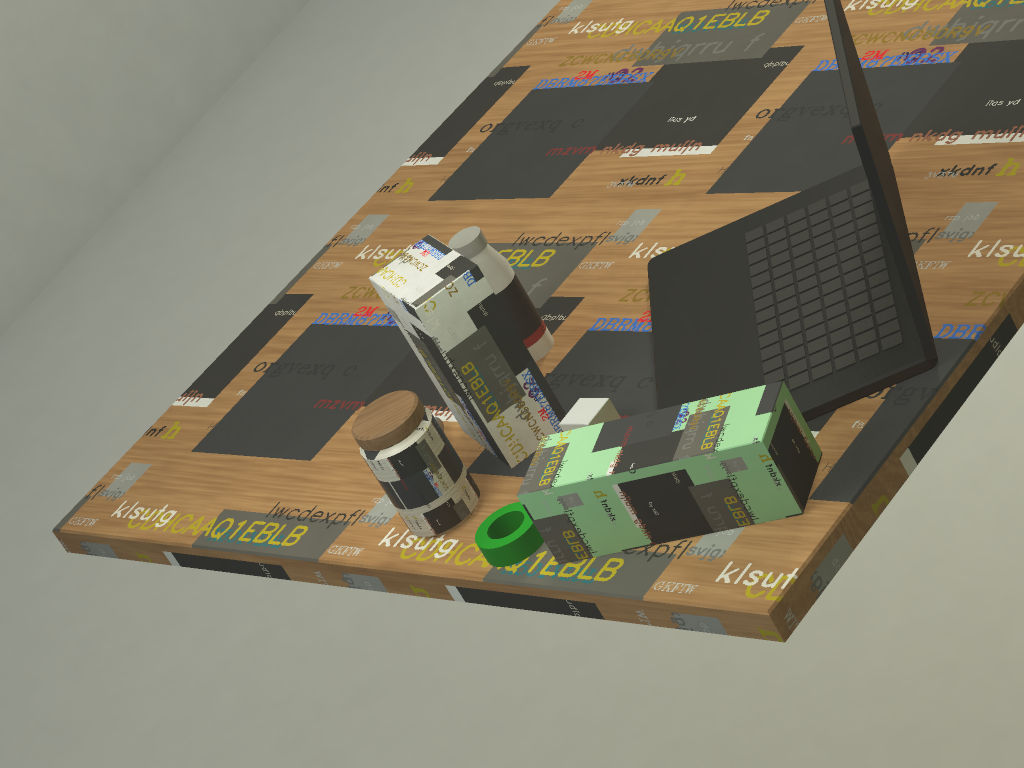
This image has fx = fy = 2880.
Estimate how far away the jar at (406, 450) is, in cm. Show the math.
True span ≈ 11.8 cm
Edge pixels: (374, 400), (456, 527)
Span in the image = √((456 - 374)² + (527 - 400)²) = 151 px
Depth = focal length × true span / span in the image = 2880 × 11.8 / 151 = 225.1 cm
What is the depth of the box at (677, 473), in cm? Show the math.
True span ≈ 22.0 cm
Edge pixels: (525, 509), (816, 442)
Span in the image = √((816 - 525)² + (509 - 442)²) = 299 px
Depth = focal length × true span / span in the image = 2880 × 22.0 / 299 = 211.9 cm
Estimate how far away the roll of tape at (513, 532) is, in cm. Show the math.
True span ≈ 4.3 cm
Edge pixels: (482, 552), (531, 522)
Span in the image = √((531 - 482)² + (552 - 522)²) = 57 px
Depth = focal length × true span / span in the image = 2880 × 4.3 / 57 = 217.3 cm
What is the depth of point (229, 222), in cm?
496.6
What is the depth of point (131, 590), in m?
4.078
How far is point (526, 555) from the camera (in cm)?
218.5
